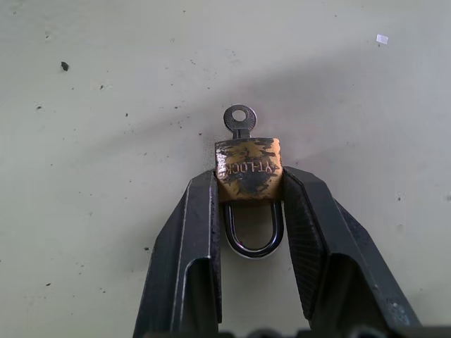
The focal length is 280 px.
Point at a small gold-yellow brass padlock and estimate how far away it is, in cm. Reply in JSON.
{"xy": [249, 169], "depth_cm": 9.3}
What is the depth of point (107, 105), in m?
0.12
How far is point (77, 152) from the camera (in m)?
0.11
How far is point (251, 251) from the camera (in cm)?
9.4
